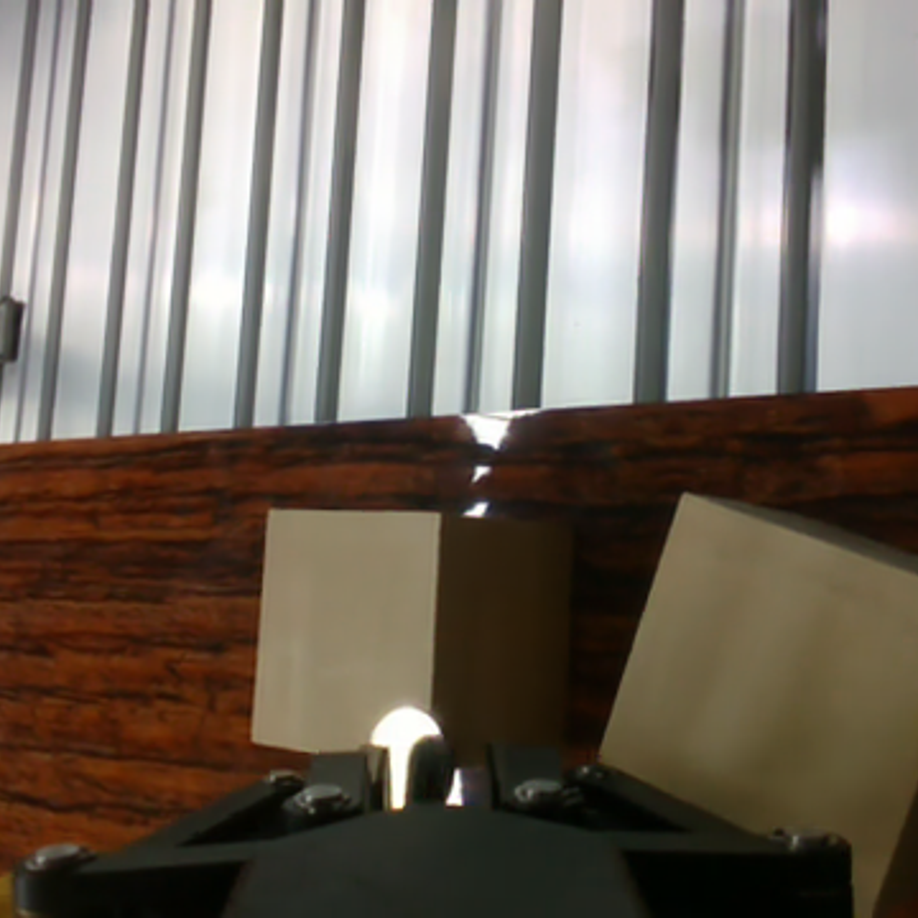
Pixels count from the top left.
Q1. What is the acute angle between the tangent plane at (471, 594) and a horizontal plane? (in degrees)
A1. Roughly 90 degrees.

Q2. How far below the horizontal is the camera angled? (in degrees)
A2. Roughly 52 degrees.

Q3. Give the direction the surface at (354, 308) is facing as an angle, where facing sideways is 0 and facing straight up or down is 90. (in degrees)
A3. Roughly 90 degrees.

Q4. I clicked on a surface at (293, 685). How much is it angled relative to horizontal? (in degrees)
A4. Roughly 1 degree.

